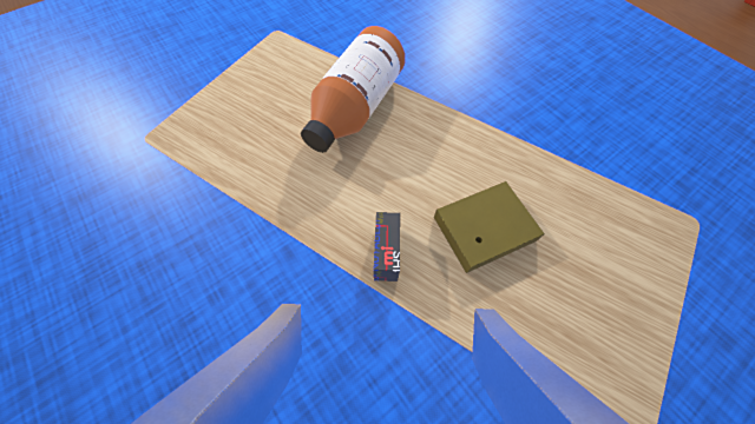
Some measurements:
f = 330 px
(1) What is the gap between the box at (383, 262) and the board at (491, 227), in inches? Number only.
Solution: 1.4
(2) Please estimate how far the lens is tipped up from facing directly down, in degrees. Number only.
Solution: 27
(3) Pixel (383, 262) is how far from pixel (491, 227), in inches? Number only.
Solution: 4.0
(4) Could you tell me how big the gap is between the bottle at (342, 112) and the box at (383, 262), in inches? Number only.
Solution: 3.2
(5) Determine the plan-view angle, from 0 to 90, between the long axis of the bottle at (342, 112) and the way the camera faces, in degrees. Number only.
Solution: 27
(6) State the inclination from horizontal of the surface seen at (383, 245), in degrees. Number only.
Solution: 0
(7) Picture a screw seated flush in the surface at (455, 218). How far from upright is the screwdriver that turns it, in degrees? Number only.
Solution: 0
